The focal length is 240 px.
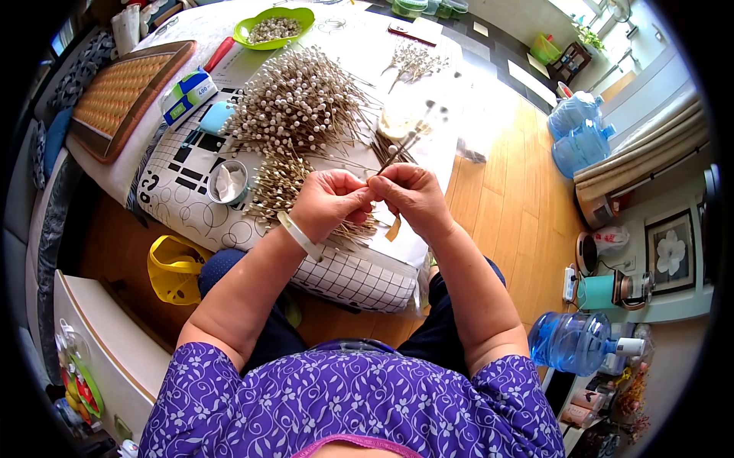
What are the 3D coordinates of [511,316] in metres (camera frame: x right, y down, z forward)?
(0.210, 0.129, 0.263)

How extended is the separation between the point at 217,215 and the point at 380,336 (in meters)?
0.646

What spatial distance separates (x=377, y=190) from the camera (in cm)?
27.6

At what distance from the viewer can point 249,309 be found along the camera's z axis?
244 mm

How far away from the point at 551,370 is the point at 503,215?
2.819 feet

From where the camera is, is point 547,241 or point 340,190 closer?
point 340,190

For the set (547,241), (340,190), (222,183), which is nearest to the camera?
(340,190)

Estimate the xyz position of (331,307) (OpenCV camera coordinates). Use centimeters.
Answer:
(-10.3, 26.7, 73.3)

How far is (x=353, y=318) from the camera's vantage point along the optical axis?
0.742 metres

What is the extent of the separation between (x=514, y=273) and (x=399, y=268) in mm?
763

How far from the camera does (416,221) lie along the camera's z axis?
0.279m

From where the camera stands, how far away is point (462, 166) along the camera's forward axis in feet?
3.063

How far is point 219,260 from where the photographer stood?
30.9 cm

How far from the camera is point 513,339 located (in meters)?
0.245

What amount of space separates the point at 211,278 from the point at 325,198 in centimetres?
21.5

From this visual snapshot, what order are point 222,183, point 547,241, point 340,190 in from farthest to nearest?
point 547,241, point 222,183, point 340,190

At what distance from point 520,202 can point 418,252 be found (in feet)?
2.770

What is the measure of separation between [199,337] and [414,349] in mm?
363

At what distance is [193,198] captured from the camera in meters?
0.375

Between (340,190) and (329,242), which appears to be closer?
(340,190)

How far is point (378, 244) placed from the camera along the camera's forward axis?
1.311 feet

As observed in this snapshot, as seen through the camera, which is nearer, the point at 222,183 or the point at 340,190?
the point at 340,190

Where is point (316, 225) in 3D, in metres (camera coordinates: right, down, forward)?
(-0.050, 0.000, 0.256)
